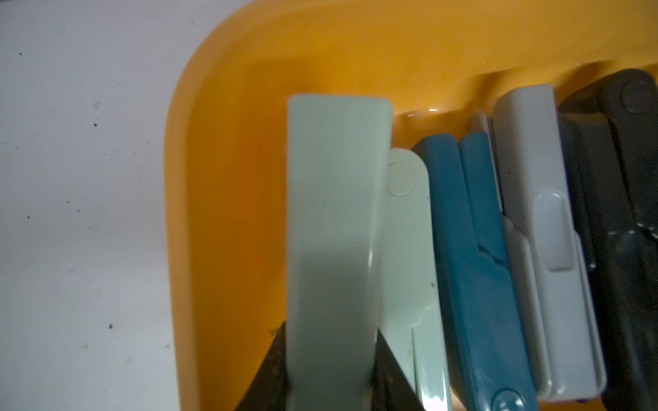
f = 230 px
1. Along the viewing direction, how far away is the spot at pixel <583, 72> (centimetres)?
13.2 cm
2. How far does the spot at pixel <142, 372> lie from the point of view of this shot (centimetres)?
14.2 cm
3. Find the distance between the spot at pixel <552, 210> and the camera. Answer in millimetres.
106 mm
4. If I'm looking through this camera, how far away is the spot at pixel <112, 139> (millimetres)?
150 mm
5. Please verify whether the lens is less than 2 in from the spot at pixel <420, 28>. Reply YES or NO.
NO
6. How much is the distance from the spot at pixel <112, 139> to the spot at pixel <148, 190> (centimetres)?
4.0 cm
